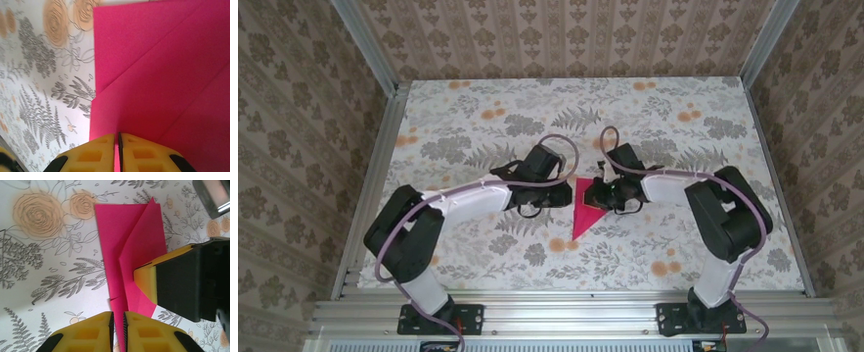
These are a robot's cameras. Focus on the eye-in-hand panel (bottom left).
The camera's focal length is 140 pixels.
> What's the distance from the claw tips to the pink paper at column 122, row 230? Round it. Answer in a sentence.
Distance from the claw tips to the pink paper at column 122, row 230 is estimated at 10 cm.
